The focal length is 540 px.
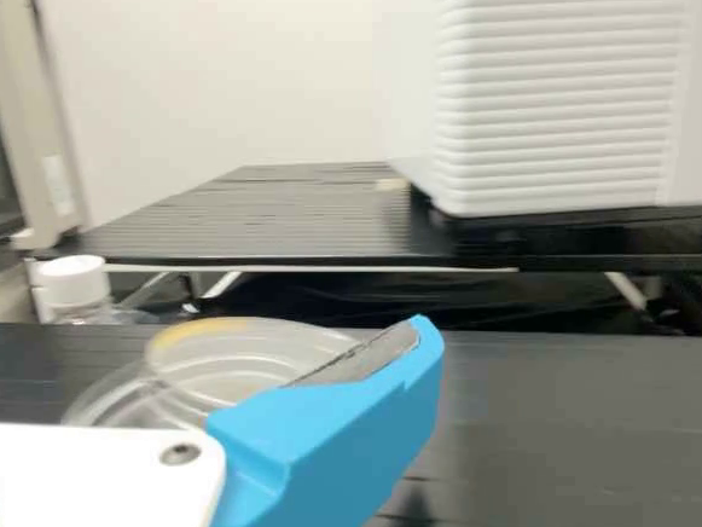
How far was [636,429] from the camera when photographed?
0.621 feet

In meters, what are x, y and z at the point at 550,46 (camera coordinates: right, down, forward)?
(0.106, -0.115, 0.290)

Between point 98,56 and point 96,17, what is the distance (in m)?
0.063

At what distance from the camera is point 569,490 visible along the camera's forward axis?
16.4 cm

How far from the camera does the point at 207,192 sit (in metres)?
0.708

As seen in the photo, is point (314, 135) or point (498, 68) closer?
point (498, 68)

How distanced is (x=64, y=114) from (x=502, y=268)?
0.926 metres

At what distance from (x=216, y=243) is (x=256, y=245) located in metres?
0.037

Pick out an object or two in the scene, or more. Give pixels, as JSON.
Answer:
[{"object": "petri dish", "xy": [226, 365]}]

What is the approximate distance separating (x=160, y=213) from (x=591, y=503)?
528mm

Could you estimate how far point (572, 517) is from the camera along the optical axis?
0.154 meters

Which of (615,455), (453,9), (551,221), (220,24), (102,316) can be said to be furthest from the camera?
(220,24)

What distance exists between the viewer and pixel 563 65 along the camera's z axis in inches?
11.57

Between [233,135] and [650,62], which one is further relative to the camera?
[233,135]

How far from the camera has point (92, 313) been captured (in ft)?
1.273

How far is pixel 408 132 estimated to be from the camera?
445 millimetres

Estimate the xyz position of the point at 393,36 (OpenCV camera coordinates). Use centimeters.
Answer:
(3.8, -20.1, 48.4)

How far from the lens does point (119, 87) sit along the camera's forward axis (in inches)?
38.75
